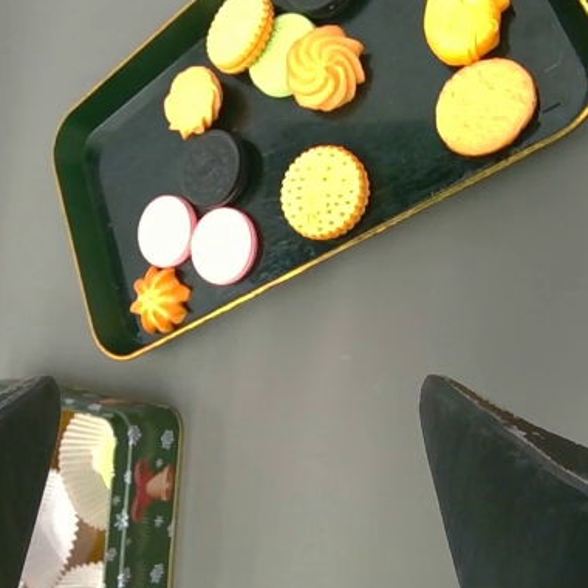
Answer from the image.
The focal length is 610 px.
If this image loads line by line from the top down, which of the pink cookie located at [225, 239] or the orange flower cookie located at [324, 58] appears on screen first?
The orange flower cookie.
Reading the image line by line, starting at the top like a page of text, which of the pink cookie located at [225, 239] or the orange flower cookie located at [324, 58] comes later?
The pink cookie.
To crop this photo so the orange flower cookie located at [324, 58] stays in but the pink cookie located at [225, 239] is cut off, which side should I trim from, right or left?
Left.
